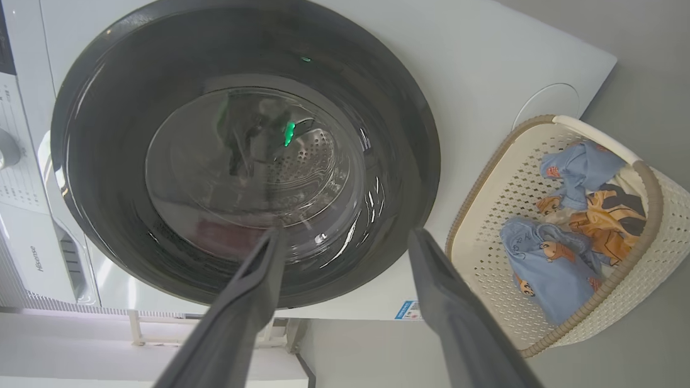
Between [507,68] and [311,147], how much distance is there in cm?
28.3

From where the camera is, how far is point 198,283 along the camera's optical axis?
491 millimetres

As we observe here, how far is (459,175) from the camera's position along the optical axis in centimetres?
49.6

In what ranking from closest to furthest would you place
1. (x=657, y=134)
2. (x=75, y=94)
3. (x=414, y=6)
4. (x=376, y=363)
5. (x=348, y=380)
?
(x=75, y=94) → (x=414, y=6) → (x=657, y=134) → (x=376, y=363) → (x=348, y=380)

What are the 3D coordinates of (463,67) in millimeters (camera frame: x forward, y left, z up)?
(403, -150, 161)

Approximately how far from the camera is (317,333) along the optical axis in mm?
1711

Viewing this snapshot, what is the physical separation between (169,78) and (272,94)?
109 mm

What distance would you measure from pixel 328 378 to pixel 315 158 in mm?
1365

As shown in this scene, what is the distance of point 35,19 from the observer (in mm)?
297

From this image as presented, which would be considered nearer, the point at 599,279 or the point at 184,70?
the point at 184,70

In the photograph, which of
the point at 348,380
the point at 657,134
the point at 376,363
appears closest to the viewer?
the point at 657,134

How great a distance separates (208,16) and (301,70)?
3.92 inches

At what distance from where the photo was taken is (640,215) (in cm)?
33.7

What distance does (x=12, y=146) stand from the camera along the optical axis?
355 mm

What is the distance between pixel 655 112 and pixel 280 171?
525 millimetres

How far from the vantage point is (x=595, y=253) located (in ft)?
1.418

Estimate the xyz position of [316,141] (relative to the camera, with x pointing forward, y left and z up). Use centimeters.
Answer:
(45.6, 4.4, 7.8)

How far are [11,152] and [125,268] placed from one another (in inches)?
7.87

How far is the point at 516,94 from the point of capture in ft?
1.430

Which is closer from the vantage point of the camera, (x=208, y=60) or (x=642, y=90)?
(x=208, y=60)

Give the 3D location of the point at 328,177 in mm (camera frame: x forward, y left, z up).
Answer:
(497, 28, 27)

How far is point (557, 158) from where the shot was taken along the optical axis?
39.6 cm

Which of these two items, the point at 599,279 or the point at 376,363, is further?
the point at 376,363
